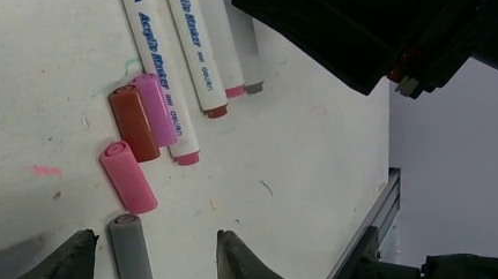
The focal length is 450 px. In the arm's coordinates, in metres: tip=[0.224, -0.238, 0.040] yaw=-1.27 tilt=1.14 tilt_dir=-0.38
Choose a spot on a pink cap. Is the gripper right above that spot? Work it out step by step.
Pink cap: pixel (119, 164)
Spot straight below the gripper: (86, 226)
Error right in the image ~ 0.012 m
Error up in the image ~ 0.024 m
Image right, in the arm's axes = (cos(yaw), sin(yaw)) = (cos(-1.27), sin(-1.27)) = (0.296, -0.955)
Image up, in the arm's axes = (-sin(yaw), cos(yaw)) = (0.955, 0.296)
Move = error right * image right + error up * image up = 0.012 * (0.296, -0.955) + 0.024 * (0.955, 0.296) = (0.026, -0.004) m
Target = tip + move = (0.224, -0.238) + (0.026, -0.004) = (0.250, -0.242) m
Distance to move = sqrt(0.026**2 + (-0.004)**2) = 0.026 m
Lined up (within 0.02 m)? 0.026 >= 0.02, so no
